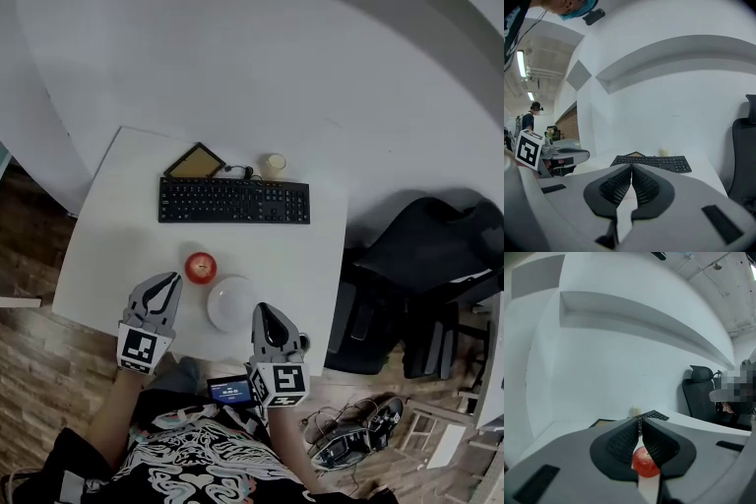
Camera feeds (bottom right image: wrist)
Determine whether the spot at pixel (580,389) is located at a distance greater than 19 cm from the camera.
yes
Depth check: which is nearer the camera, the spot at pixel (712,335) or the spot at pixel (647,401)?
the spot at pixel (647,401)
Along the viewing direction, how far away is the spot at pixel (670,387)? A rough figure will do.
about 67 cm
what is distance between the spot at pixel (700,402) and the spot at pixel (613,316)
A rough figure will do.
about 110 cm
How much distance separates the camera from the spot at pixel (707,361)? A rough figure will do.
about 97 cm
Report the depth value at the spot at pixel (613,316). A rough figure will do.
about 55 cm
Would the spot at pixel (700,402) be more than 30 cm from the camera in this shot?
yes
